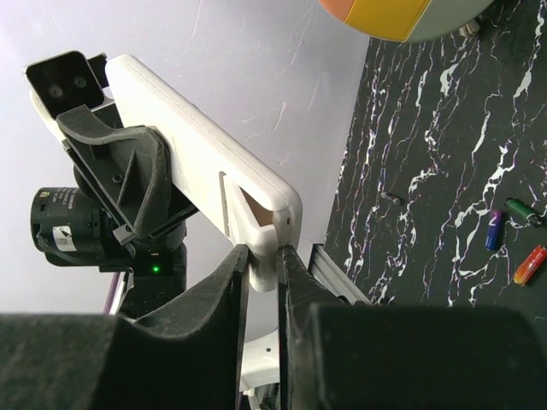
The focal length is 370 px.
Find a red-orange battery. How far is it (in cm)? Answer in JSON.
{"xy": [529, 266], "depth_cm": 35.0}
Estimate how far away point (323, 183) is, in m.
0.805
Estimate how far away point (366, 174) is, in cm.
67.7
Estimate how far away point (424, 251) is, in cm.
50.5
